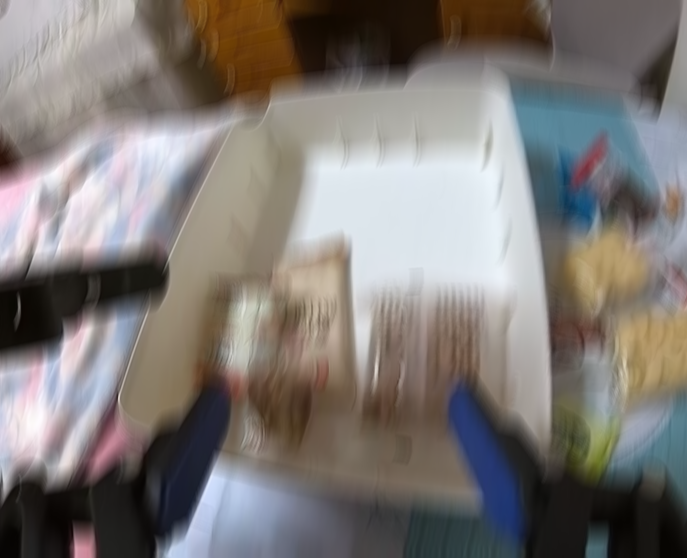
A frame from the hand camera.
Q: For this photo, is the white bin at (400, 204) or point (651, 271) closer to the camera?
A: It looks like point (651, 271) is nearer.
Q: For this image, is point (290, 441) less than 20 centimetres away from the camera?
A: no
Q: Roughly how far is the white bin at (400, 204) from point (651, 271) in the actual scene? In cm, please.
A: Estimated: 22.9 centimetres.
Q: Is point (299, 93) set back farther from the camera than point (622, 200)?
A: yes
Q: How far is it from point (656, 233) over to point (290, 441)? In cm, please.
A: My estimate is 32.6 centimetres.
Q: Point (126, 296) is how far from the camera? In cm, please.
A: About 11.9 centimetres.
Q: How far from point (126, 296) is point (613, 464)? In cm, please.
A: Approximately 30.1 centimetres.
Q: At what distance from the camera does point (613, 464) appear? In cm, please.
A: 19.4 centimetres.
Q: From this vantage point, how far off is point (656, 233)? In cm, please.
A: Looks like 23.1 centimetres.
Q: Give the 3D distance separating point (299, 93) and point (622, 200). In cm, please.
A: I get 31.1 centimetres.
